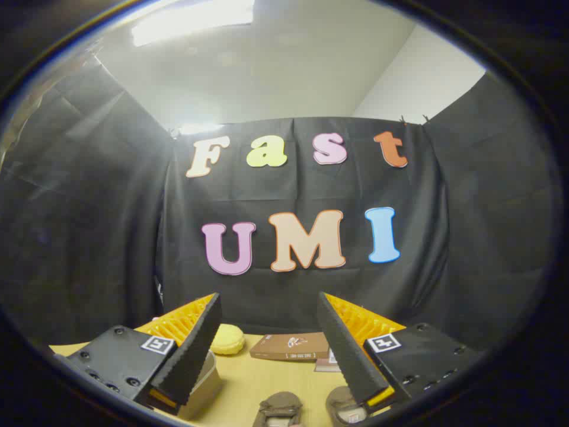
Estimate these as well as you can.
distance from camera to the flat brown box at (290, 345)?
52.2 cm

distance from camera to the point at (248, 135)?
116.8 cm

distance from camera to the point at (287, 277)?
90.9 cm

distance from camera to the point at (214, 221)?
103.6 cm

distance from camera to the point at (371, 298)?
80.5 cm

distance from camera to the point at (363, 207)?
95.1 cm

